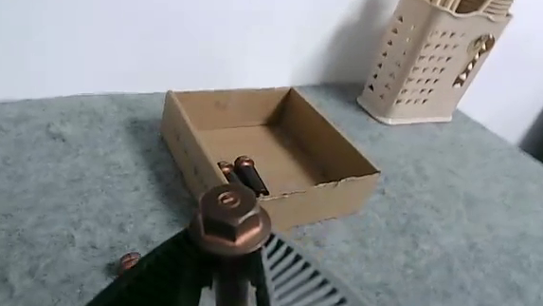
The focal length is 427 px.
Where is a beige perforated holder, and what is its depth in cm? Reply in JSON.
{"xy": [434, 54], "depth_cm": 57.1}
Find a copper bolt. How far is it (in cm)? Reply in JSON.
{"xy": [230, 219], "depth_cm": 11.2}
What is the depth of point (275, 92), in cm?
50.9
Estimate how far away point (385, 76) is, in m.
0.613
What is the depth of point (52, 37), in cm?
43.5
